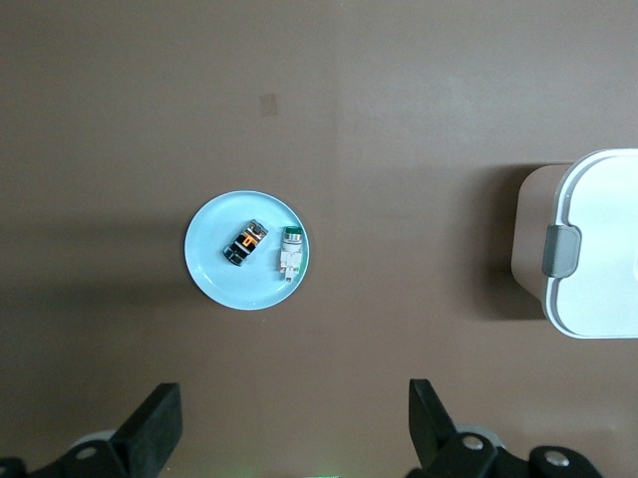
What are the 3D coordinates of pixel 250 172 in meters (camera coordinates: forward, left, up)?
(0.569, 0.105, 0.104)

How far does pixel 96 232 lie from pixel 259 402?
377 mm

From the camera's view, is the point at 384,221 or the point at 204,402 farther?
the point at 204,402

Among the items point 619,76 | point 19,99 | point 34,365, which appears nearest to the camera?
point 19,99

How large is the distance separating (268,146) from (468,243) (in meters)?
0.34

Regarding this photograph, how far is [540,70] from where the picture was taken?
560 millimetres

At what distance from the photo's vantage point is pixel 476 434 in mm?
106

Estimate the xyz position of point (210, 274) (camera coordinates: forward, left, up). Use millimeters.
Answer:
(594, 171, -48)

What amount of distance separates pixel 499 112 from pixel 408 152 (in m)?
0.15

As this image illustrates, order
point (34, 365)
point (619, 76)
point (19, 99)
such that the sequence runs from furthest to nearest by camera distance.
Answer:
1. point (34, 365)
2. point (619, 76)
3. point (19, 99)

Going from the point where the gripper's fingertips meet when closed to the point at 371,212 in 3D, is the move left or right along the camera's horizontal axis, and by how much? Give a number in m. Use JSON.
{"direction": "right", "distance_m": 0.085}

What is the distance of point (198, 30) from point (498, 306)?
619 millimetres

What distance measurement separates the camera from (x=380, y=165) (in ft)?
1.90

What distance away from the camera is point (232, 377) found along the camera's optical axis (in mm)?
640

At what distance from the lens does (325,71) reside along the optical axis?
1.782 ft

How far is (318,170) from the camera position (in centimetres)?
57.4

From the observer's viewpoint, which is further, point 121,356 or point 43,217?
point 121,356

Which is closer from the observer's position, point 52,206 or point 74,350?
point 52,206

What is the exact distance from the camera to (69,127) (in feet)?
1.77

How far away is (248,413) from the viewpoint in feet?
2.15

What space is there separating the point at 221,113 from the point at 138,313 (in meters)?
0.34

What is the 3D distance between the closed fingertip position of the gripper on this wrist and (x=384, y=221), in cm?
45.6

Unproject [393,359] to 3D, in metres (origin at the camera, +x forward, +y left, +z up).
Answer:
(0.650, -0.120, -0.197)

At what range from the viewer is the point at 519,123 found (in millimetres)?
576

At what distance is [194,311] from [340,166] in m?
0.32

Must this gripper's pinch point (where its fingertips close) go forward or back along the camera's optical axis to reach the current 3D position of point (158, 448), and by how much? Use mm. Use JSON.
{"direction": "back", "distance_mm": 37}

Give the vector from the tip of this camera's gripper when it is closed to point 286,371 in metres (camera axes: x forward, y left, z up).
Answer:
(0.479, 0.049, -0.152)
